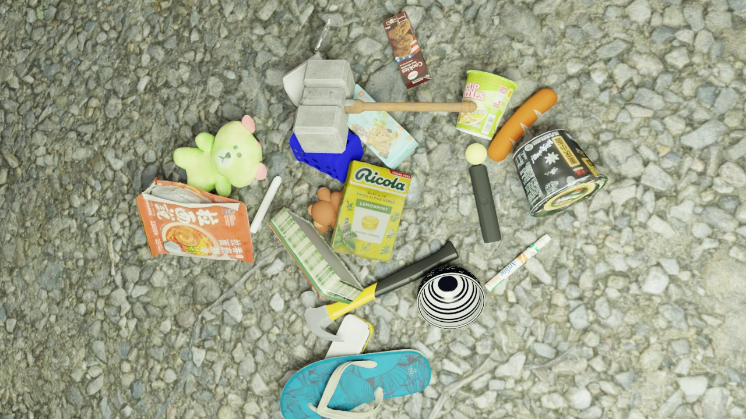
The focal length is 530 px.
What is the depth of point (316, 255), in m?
0.991
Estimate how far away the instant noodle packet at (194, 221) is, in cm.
111.1
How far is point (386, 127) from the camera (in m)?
1.034
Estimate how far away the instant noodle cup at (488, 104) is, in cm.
98.7
